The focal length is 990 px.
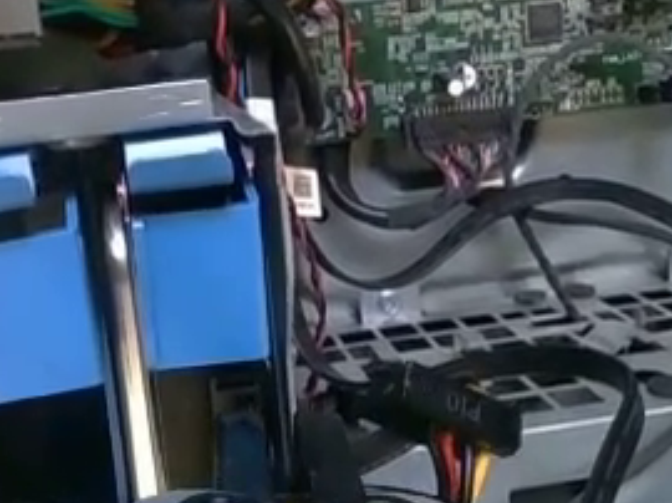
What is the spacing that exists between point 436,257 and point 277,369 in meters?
0.159

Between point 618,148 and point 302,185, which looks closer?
point 302,185

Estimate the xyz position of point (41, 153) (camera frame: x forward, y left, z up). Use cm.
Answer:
(15.1, 4.7, 1.5)

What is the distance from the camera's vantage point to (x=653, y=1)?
1.034ft

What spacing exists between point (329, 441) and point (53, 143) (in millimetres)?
64

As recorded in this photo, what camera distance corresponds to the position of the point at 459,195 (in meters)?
0.306

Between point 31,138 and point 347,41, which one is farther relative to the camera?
point 347,41

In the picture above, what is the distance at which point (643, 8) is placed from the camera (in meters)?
0.315

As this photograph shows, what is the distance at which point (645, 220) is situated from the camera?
1.121 feet

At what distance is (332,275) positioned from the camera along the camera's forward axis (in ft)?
1.042

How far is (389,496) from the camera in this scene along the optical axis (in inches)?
5.12

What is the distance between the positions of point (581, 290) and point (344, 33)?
125 mm

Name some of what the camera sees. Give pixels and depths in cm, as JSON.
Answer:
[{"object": "disk", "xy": [202, 277], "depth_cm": 16.0}]

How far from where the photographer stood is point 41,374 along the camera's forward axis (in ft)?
0.515

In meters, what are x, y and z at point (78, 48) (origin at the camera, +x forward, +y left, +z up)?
(0.220, 0.060, 0.047)

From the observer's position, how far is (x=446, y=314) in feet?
1.079

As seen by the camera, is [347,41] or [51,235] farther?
[347,41]

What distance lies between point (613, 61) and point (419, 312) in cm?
10.0
